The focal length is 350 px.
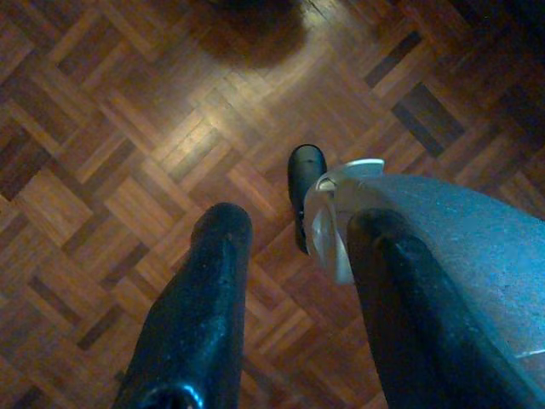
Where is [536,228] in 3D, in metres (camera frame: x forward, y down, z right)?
(0.123, 0.009, 0.095)

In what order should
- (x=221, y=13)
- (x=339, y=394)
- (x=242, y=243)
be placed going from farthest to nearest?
(x=339, y=394), (x=221, y=13), (x=242, y=243)

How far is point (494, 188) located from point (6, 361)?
1.01 meters

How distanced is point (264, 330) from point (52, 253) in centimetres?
43.6

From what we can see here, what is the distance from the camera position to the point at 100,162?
0.64 metres

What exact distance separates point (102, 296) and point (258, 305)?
304mm

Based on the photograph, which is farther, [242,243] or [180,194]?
[180,194]

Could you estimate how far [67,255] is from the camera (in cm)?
65.7

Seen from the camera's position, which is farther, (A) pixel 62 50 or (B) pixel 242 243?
(A) pixel 62 50

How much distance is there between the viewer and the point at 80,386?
687mm

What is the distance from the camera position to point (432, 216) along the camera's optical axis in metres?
0.13

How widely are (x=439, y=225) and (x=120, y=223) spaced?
635 millimetres

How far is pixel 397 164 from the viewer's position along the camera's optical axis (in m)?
0.64

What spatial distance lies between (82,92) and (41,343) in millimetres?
498

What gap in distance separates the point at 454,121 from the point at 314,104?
259 mm

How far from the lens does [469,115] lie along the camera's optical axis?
2.044 feet

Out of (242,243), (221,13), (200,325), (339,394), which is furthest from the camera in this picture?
(339,394)

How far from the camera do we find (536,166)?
2.070 feet

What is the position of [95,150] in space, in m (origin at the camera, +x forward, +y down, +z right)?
(0.635, -0.102, -0.332)

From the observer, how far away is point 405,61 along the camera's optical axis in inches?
24.09

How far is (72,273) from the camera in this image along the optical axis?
66.1 centimetres

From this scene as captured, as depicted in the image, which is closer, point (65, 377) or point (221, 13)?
point (221, 13)

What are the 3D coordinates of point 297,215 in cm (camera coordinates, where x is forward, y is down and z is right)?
(60.5, 1.8, 4.1)
